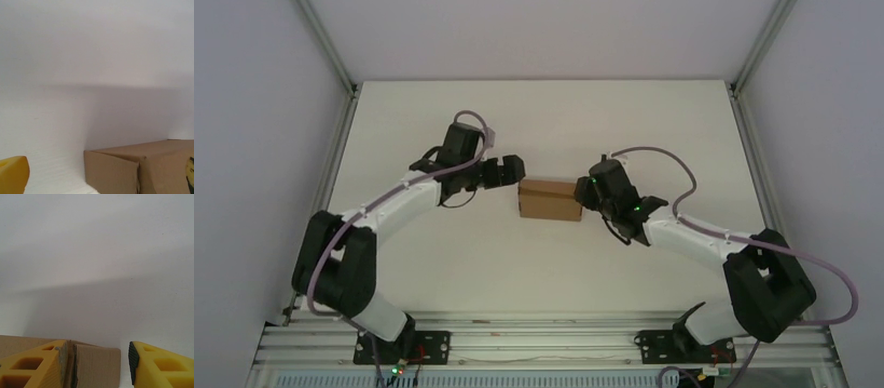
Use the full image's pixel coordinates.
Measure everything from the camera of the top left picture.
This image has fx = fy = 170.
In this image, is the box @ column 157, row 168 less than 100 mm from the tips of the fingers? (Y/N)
Y.

